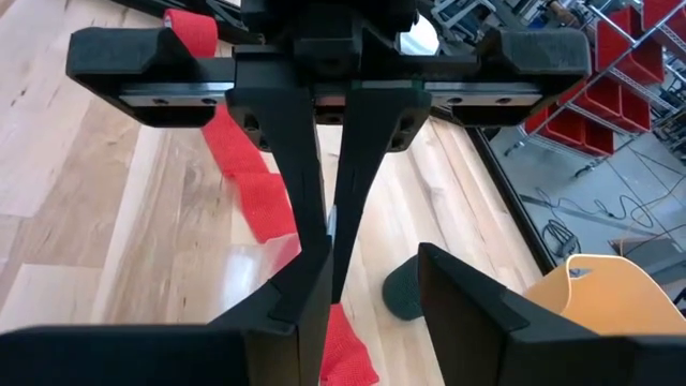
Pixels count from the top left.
From the viewpoint of this shot, is point (500, 328) under 100 mm away?
=> yes
What's the distance to point (620, 251) from the camera position? A rough figure will do. Tell me briefly.
=> The z-distance from the camera to point (620, 251) is 2660 mm.
What's the distance between point (406, 165) and point (620, 251)? A rough figure will do. Tell me briefly.
=> The 3D distance between point (406, 165) and point (620, 251) comes to 3006 mm.
